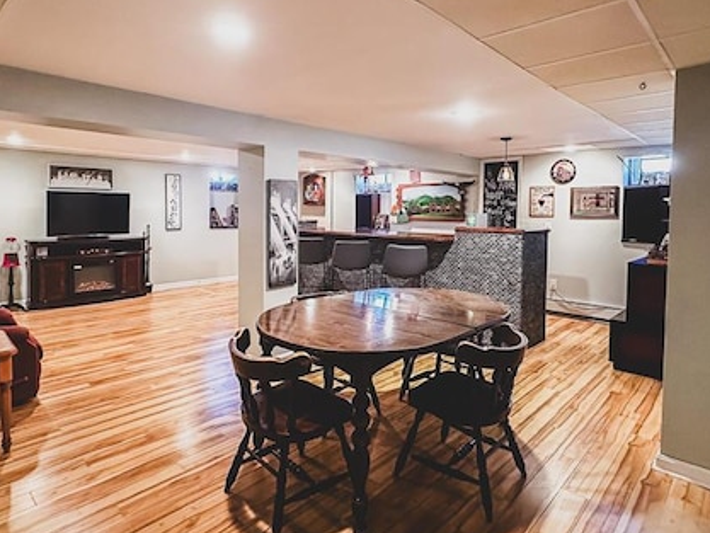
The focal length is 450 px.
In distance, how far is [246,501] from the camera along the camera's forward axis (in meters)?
2.36

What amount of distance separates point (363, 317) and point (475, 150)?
4376 millimetres

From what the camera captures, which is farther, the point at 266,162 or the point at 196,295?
the point at 196,295

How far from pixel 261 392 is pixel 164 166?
681 cm

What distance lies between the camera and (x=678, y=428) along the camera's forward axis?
270 centimetres

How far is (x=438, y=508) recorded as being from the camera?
234 centimetres

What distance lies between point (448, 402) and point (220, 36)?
2186mm

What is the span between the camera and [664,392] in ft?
8.95

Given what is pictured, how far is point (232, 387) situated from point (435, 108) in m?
2.87

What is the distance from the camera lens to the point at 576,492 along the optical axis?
2.52 meters

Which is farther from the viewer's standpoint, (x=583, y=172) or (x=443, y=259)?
(x=583, y=172)

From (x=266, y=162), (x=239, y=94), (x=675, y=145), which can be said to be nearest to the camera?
(x=675, y=145)

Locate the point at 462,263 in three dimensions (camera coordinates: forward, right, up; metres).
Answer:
(5.01, 1.17, 0.06)

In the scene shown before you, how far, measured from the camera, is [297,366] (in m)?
2.05

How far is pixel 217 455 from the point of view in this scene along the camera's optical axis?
2771 millimetres

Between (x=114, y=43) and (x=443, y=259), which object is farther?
(x=443, y=259)

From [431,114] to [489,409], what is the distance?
8.52 feet

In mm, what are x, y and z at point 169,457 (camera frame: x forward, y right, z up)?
(2726, -1112, -1118)

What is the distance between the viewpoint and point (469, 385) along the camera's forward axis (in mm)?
2608

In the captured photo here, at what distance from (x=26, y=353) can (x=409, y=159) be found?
450cm

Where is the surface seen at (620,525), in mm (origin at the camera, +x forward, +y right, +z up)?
(2275, 1237, -1197)

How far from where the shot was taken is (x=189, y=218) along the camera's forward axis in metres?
8.27

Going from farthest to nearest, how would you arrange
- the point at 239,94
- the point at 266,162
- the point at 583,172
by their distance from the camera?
the point at 583,172 → the point at 266,162 → the point at 239,94
